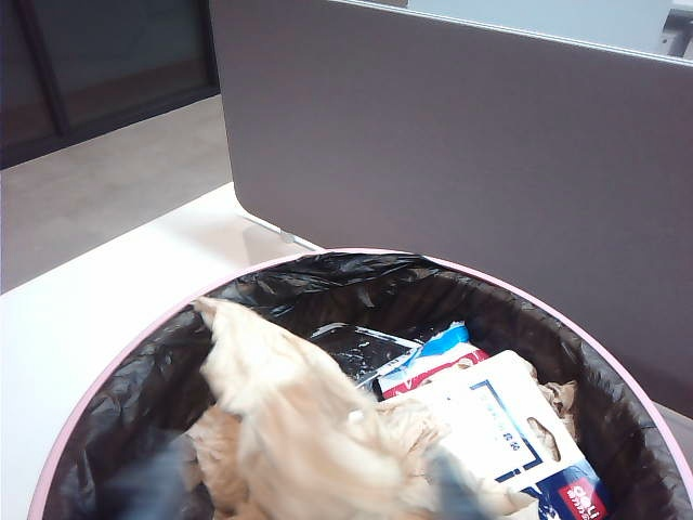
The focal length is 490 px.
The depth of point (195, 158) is 2621 mm.
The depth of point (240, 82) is 624 mm.
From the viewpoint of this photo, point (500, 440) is 213 mm away.
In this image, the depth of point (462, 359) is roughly 252 mm.
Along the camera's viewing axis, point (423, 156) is 513 mm out.
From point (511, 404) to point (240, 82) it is 536 mm.
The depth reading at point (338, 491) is 161 mm.
